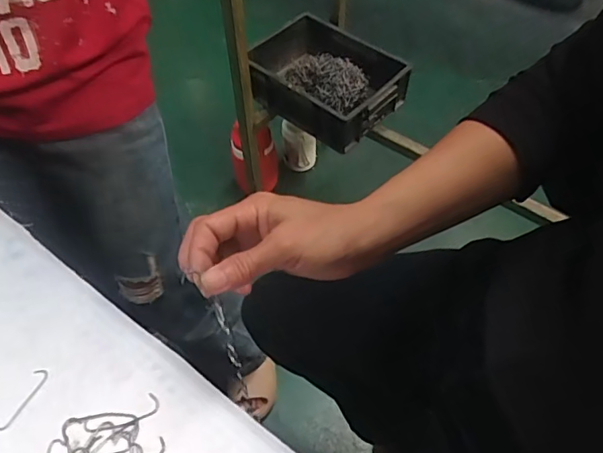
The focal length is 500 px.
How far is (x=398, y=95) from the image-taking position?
3.774 ft

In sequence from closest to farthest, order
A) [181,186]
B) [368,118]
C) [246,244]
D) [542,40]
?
[246,244] → [368,118] → [181,186] → [542,40]

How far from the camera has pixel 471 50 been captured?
1901 mm

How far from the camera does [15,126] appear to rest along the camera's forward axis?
1.902 ft

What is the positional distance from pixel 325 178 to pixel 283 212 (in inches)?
49.23

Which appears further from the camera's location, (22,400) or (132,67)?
(132,67)

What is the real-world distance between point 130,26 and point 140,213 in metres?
0.243

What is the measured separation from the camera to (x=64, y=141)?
0.613 meters

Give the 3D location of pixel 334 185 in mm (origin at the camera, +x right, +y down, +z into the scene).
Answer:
(104, -130, 1557)

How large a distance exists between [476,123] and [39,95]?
18.34 inches

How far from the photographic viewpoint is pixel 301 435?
1093 mm

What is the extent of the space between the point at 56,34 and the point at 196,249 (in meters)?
0.355

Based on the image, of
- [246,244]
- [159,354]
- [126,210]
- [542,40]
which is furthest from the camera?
[542,40]

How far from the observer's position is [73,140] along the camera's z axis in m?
0.615

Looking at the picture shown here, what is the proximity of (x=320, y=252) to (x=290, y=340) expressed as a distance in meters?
0.397

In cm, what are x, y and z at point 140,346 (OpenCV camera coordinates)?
(-12.3, 9.1, 38.5)

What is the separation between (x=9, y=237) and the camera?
44.4 centimetres

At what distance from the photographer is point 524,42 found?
1897 mm

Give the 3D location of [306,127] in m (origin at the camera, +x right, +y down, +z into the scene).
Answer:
(0.012, -0.231, 1.154)

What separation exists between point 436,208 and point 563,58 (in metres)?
0.141

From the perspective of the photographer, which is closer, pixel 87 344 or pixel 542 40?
pixel 87 344

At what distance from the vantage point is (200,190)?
1531mm

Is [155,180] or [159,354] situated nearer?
[159,354]
